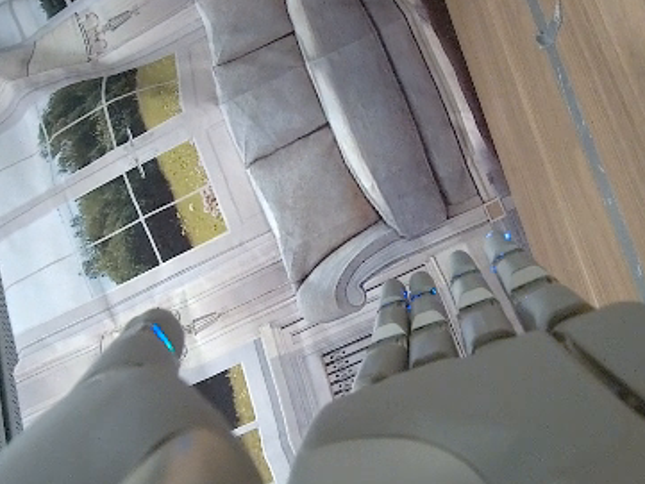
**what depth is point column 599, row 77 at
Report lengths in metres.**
I'd say 0.258 metres.

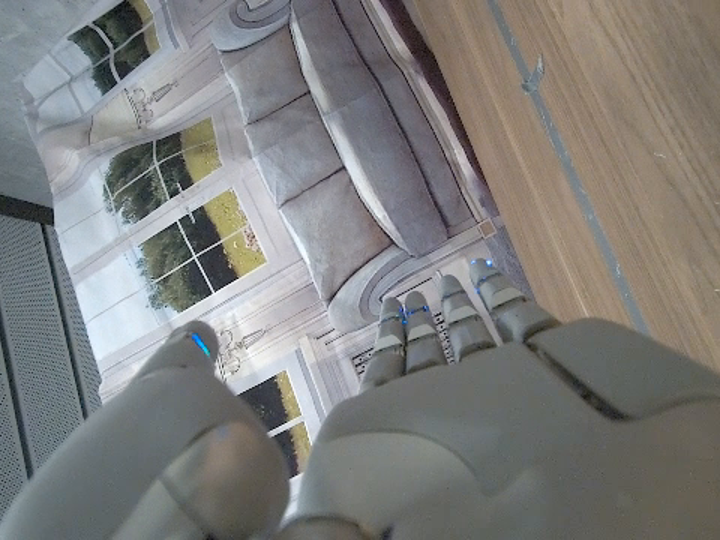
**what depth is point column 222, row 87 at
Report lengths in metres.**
I'd say 0.772 metres.

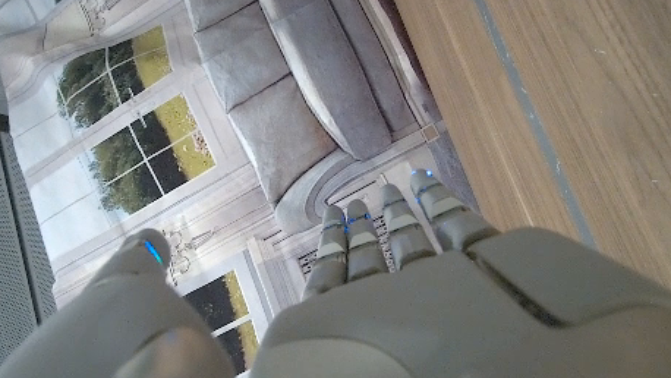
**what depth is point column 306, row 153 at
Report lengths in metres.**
I'd say 0.647 metres.

